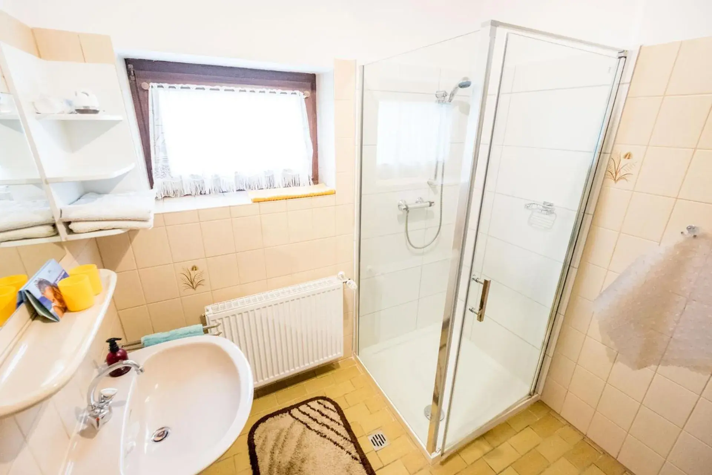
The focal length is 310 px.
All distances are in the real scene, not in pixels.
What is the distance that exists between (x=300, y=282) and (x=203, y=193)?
705mm

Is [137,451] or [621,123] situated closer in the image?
[137,451]

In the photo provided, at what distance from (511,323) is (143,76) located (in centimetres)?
229

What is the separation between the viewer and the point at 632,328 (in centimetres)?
135

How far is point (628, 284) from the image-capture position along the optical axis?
1.32 m

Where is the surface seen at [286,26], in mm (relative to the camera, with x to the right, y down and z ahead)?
(-299, -910, 1326)

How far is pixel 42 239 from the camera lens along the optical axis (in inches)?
34.6

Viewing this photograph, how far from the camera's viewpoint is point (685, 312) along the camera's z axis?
3.88ft

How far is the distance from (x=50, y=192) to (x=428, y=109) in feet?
4.90

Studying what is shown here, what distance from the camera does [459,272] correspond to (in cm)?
117

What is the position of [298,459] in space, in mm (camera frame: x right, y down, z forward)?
(-279, 1081, 1494)

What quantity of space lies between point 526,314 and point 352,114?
1.47 metres

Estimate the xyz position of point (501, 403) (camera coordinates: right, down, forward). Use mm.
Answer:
(830, 946, 1755)

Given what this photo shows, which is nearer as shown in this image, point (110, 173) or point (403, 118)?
point (110, 173)

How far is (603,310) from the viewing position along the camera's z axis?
56.5 inches

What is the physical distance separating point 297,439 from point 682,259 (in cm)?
187

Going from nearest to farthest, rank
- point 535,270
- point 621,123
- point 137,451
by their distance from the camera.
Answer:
point 137,451, point 621,123, point 535,270

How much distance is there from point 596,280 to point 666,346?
1.11 ft

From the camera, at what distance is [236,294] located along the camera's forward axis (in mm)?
1620

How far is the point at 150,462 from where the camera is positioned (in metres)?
0.90

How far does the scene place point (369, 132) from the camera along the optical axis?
1627mm

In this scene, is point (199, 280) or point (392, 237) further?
point (392, 237)

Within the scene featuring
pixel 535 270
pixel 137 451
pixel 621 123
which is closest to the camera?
pixel 137 451
